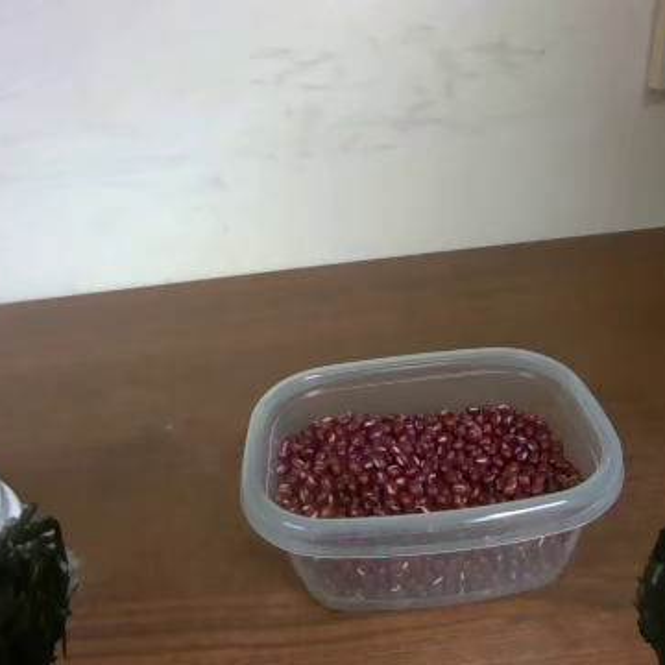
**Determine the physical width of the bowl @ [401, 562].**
6.0 inches

